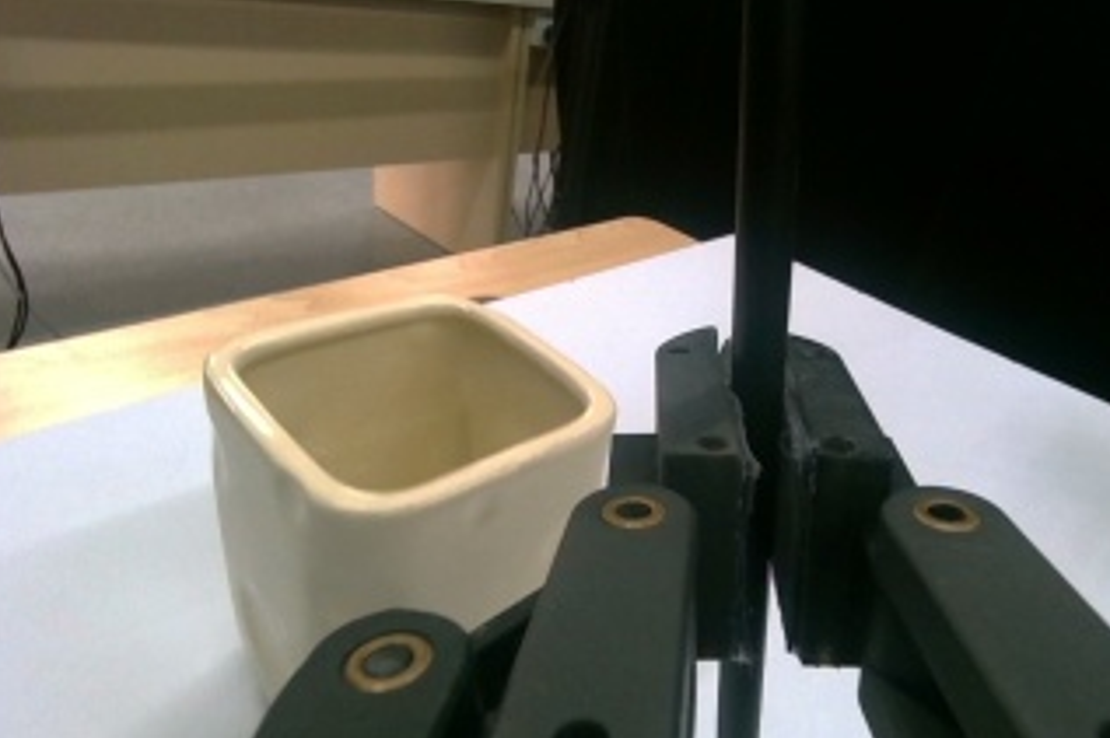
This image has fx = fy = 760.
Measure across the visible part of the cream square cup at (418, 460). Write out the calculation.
Actual size ≈ 10.3 cm
Opposite edges: (223, 529), (606, 395)
Size in the image = √((606 - 223)² + (529 - 395)²) = 406 px
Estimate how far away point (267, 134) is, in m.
1.45
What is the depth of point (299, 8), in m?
1.38
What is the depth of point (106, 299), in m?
1.59
